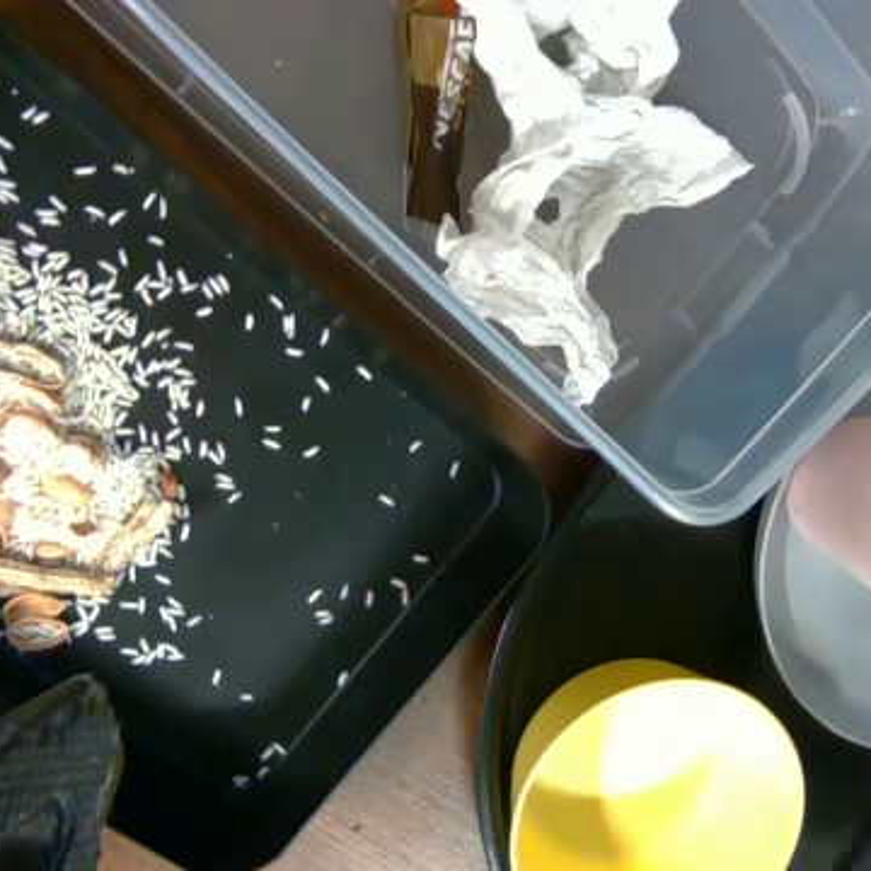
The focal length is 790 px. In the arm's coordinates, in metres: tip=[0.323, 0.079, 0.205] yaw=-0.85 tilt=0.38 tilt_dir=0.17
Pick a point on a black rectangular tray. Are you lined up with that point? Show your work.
Black rectangular tray: pixel (434, 545)
Spot straight below the gripper: (390, 452)
Error right in the image ≈ 0.017 m
Error up in the image ≈ -0.038 m
Image right, in the arm's axes = (cos(yaw), sin(yaw)) = (cos(-0.85), sin(-0.85)) = (0.660, -0.751)
Image up, in the arm's axes = (-sin(yaw), cos(yaw)) = (0.751, 0.660)
Move = error right × image right + error up × image up = 0.017 × (0.660, -0.751) + (-0.038) × (0.751, 0.660) = (-0.017, -0.038) m
Target = tip + move = (0.323, 0.079) + (-0.017, -0.038) = (0.306, 0.041) m
Length of the move = √((-0.017)² + (-0.038)²) = 0.042 m
Lined up (within 0.02 m)? 0.042 ≥ 0.02, so no
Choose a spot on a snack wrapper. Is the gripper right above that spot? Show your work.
Snack wrapper: pixel (434, 110)
Spot straight below the gripper: (390, 452)
Error right in the image ≈ 0.012 m
Error up in the image ≈ 0.117 m
Image right, in the arm's axes = (cos(yaw), sin(yaw)) = (cos(-0.85), sin(-0.85)) = (0.660, -0.751)
Image up, in the arm's axes = (-sin(yaw), cos(yaw)) = (0.751, 0.660)
Move = error right × image right + error up × image up = 0.012 × (0.660, -0.751) + 0.117 × (0.751, 0.660) = (0.096, 0.068) m
Target = tip + move = (0.323, 0.079) + (0.096, 0.068) = (0.419, 0.147) m
Length of the move = √(0.096² + 0.068²) = 0.118 m
Lined up (within 0.02 m)? 0.118 ≥ 0.02, so no
